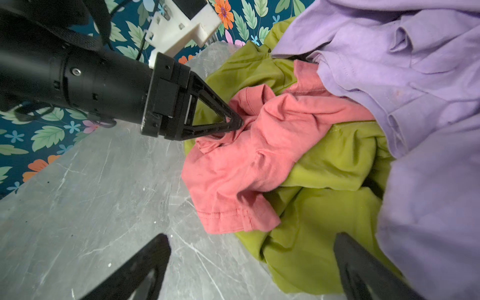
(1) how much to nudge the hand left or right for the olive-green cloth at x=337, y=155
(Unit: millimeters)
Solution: right 88 millimeters
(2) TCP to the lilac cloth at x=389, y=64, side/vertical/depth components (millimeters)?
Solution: right 145 millimeters, then up 78 millimeters, then forward 127 millimeters
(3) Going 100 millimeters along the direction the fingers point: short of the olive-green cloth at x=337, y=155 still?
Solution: no
